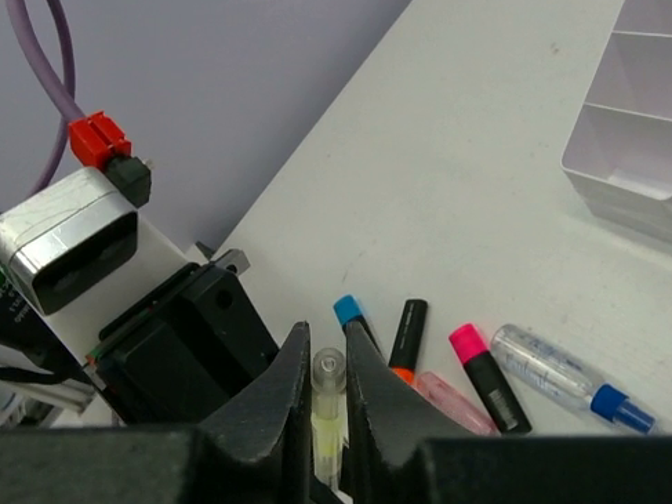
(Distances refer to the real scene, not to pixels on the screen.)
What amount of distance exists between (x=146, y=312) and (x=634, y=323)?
361mm

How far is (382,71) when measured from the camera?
0.784 meters

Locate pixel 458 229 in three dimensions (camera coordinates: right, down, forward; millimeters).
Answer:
(126, -23, 558)

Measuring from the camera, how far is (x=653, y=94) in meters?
0.426

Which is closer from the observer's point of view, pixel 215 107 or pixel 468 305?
pixel 468 305

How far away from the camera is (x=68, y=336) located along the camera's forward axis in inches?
7.72

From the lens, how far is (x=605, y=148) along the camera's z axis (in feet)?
1.457

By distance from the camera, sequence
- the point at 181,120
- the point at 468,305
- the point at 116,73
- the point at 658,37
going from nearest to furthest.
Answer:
the point at 658,37 → the point at 468,305 → the point at 116,73 → the point at 181,120

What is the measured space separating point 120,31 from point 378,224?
40.8 cm

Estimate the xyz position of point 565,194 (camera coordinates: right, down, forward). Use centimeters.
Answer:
(21.1, -5.3, 49.8)

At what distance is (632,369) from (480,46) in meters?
0.443

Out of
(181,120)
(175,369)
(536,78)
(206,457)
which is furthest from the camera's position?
(181,120)

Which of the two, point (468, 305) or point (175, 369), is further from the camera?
point (468, 305)

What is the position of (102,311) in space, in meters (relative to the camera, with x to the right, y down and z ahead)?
(-0.088, 0.022, 0.203)

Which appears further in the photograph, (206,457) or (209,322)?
(209,322)

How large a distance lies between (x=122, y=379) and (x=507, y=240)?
40.4 centimetres

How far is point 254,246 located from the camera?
778mm

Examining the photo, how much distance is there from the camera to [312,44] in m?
0.822

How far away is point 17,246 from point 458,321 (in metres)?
0.410

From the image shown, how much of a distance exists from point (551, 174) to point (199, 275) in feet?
1.339

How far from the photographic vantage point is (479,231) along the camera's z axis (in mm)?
540

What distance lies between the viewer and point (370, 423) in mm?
81

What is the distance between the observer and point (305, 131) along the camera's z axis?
0.878m
